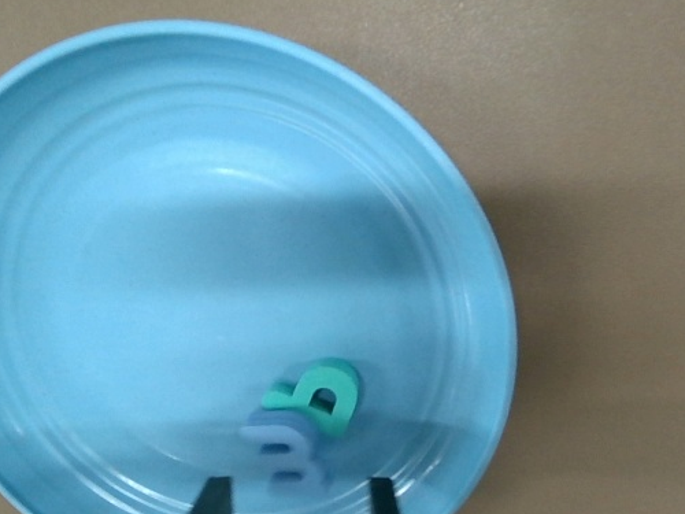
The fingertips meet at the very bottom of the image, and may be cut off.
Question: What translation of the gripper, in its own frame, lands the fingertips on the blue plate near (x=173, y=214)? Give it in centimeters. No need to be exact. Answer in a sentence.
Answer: From the current fingertip position, the blue plate is reached by moving 4 centimetres left, 9 centimetres up and 2 centimetres forward.

